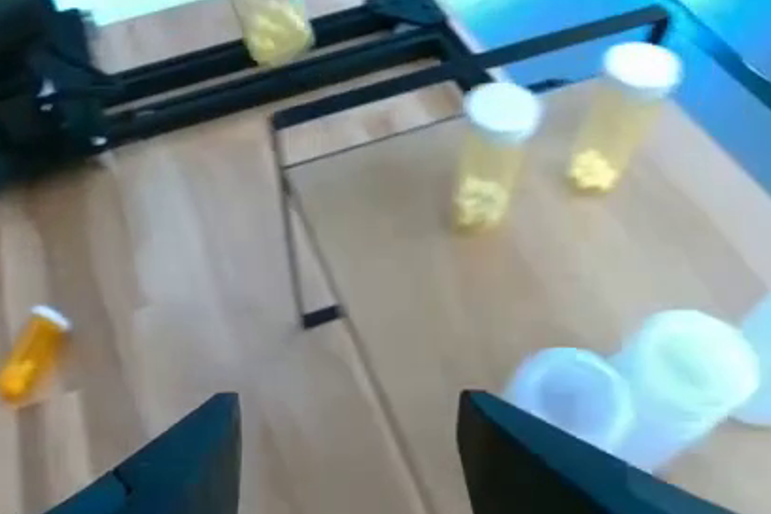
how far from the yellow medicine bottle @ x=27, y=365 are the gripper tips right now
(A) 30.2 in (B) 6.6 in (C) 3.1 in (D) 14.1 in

(D) 14.1 in

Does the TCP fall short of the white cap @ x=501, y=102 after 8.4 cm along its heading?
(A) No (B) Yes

(B) Yes

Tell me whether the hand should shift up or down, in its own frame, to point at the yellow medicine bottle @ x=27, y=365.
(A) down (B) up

(A) down

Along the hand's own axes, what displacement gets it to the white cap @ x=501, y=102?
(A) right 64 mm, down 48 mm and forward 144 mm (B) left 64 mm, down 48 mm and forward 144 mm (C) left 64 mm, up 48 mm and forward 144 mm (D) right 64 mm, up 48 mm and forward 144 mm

(D) right 64 mm, up 48 mm and forward 144 mm

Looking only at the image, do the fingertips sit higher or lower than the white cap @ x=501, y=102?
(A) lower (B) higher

(A) lower

